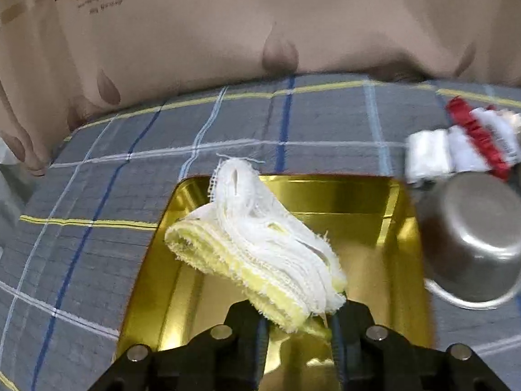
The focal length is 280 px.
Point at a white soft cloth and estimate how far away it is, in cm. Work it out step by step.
Pixel: (243, 235)
Edges: (206, 204), (336, 309)
Size in pixels = √((336 − 206)² + (309 − 204)²) = 167 px
Real size ≈ 6.1 cm
Distance from the camera = focal length × real size / size in pixels = 280 × 6.1 / 167 = 10.2 cm
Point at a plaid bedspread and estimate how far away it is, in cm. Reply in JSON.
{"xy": [311, 127], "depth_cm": 31.0}
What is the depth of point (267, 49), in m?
0.341
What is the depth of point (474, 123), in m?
0.242
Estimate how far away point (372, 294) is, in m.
0.183
